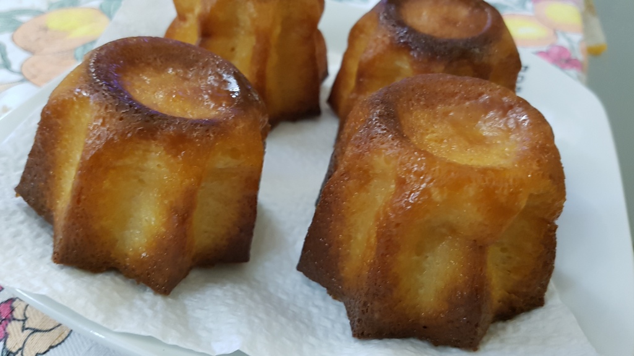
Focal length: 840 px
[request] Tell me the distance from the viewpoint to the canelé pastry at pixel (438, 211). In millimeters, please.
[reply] Approx. 173 mm.
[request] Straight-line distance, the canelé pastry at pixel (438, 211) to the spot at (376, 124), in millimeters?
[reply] Approx. 24 mm.
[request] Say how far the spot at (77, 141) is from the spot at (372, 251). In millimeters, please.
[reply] Approx. 68 mm.
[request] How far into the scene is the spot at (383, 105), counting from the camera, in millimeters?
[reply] Approx. 187 mm.
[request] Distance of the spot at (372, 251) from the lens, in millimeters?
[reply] Approx. 181 mm.
